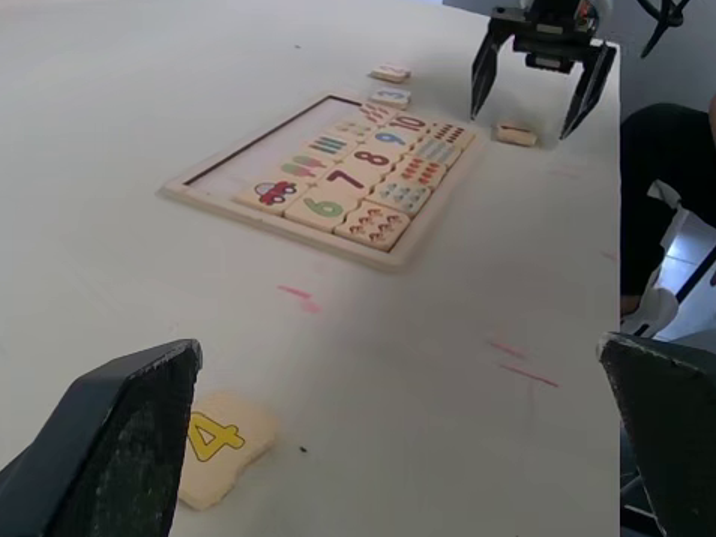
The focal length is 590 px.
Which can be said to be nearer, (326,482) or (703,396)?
(703,396)

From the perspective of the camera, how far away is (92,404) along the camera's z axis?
6.8 centimetres

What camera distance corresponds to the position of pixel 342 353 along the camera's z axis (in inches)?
8.26

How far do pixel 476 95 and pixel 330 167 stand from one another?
0.175 m

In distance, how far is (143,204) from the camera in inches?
10.95

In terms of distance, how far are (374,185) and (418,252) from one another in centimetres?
6.4

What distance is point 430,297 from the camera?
246mm

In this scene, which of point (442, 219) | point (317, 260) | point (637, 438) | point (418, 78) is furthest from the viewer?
point (418, 78)

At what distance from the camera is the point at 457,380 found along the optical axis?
0.679ft

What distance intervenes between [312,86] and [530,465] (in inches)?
14.00

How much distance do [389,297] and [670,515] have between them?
0.165 metres

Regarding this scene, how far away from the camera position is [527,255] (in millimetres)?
288

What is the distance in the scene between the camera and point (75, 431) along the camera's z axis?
0.064 metres

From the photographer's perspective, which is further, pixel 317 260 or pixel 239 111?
pixel 239 111

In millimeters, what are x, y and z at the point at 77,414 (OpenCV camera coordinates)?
(-32, 17, 67)

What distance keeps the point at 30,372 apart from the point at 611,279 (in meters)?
0.247

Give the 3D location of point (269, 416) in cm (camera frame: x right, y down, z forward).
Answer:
(-2.7, 4.5, 17.9)

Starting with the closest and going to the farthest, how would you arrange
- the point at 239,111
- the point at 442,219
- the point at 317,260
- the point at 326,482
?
the point at 326,482, the point at 317,260, the point at 442,219, the point at 239,111

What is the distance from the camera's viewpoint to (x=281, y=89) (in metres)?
0.444

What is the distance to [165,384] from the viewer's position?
86 millimetres

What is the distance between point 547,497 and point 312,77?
1.275 feet

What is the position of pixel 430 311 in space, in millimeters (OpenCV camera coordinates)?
(29, 17, 238)

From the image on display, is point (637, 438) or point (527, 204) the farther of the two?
point (527, 204)
